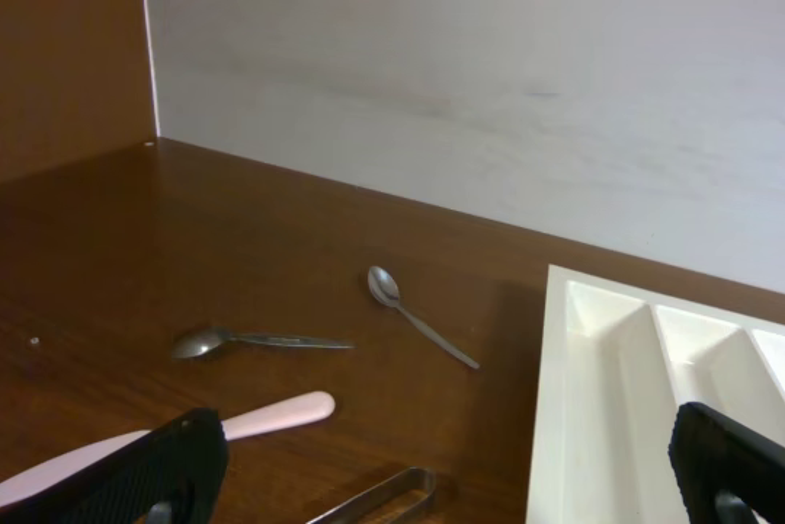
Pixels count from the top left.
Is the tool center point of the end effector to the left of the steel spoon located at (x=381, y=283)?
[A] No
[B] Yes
[A] No
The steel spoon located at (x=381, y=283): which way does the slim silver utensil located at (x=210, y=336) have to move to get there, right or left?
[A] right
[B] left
[A] right
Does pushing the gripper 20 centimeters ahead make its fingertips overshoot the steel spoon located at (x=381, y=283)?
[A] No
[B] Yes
[A] No
